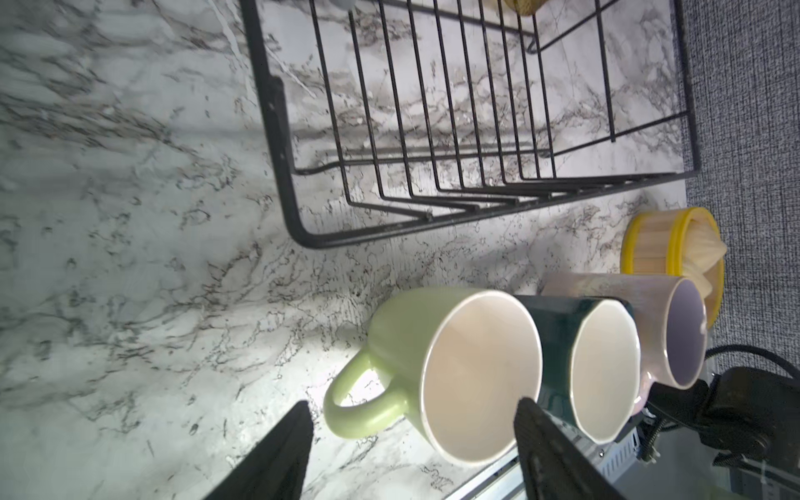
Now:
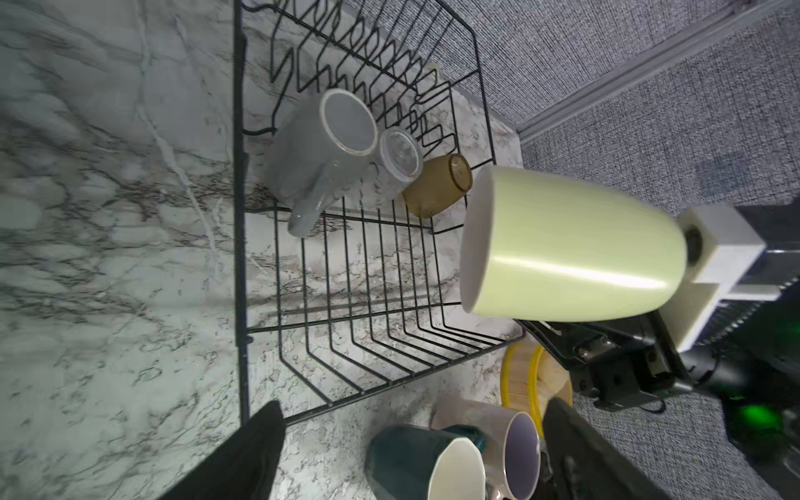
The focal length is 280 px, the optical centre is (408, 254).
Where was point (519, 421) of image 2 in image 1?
[684, 288]
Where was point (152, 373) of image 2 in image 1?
[199, 217]
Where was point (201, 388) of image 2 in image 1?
[261, 239]
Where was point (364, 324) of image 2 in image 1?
[450, 175]
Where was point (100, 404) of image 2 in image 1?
[148, 247]
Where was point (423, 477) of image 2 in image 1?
[559, 345]
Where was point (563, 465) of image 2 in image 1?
on the gripper
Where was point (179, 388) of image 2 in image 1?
[236, 236]
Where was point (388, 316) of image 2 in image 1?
[481, 165]
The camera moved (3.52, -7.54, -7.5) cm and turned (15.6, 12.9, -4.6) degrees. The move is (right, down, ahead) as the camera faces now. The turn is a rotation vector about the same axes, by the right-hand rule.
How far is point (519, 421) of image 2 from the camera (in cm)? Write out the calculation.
Same point in image 1: (684, 288)
Lens distortion: small, but non-square pixels can throw off triangulation
Depth ~ 34.3 cm
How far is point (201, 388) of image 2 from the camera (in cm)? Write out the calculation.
Same point in image 1: (261, 239)
Lens distortion: small, but non-square pixels can throw off triangulation
Depth ~ 23.0 cm
